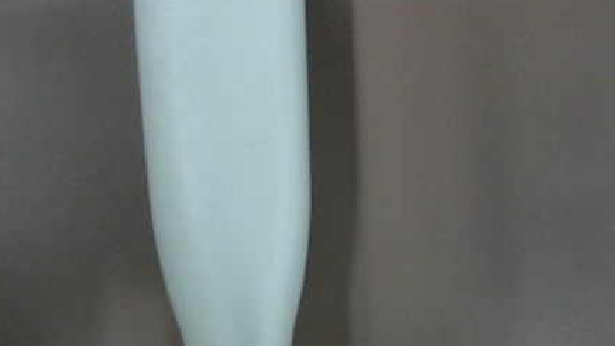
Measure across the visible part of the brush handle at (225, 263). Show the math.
Actual span ≈ 3.4 cm
Edges: (162, 266), (304, 260)
Apparent span = √((304 - 162)² + (266 - 260)²) = 142 px
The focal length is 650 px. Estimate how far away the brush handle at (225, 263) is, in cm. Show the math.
Distance from the camera = focal length · actual span / apparent span = 650 · 3.4 / 142 = 15.6 cm
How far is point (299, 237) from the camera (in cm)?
15.4
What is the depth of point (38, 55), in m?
0.20
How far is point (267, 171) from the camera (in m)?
0.15
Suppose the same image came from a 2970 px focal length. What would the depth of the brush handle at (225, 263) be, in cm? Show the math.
Distance from the camera = focal length · actual span / apparent span = 2970 · 3.4 / 142 = 71.1 cm
